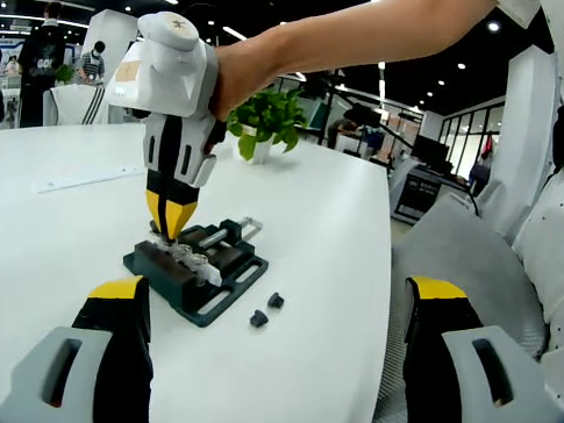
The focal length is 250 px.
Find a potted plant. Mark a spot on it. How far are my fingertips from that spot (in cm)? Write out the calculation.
Where the fingertips would meet: pixel (281, 292), depth ≈ 11.6 cm
Potted plant: pixel (265, 121), depth ≈ 81.7 cm
Ahead = object depth − fingertip depth = 81.7 − 11.6 = 70.1 cm
Right of the fingertips ≈ -3.2 cm
Down from the fingertips ≈ -24.5 cm
Total distance = √(ahead² + right² + down²) = √(70.1² + (-3.2)² + (-24.5)²) = 74.3 cm
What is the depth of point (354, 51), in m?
0.210
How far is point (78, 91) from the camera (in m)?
0.813
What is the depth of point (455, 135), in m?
4.699
